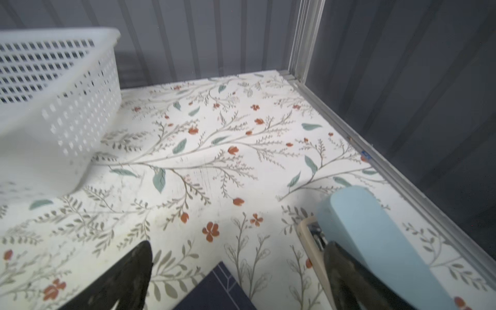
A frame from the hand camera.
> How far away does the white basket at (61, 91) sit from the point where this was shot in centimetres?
15.0 centimeters
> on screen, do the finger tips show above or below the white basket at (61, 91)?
below
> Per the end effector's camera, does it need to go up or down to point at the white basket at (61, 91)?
up
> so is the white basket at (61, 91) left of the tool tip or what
yes
